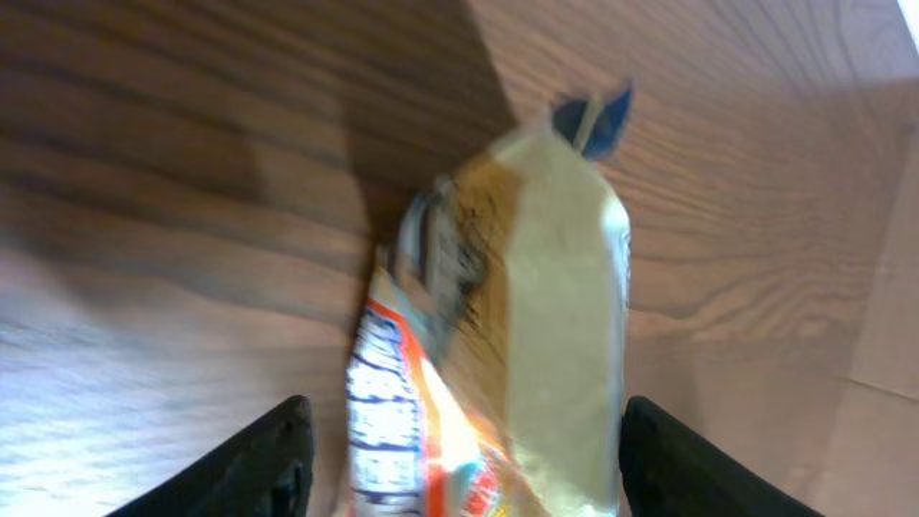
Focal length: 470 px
Q: For alignment with the creased packet at column 486, row 366, what lateral step should the arm take?
A: 0.5 cm to the right
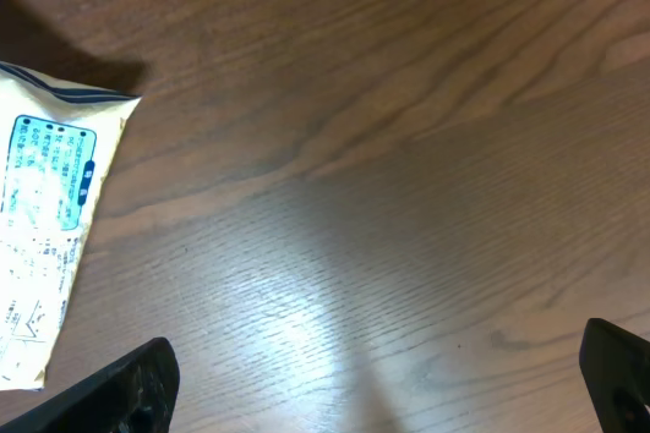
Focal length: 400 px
Q: For alignment with the white pouch at column 50, row 120, what lateral step should the arm take?
A: 15.8 cm to the left
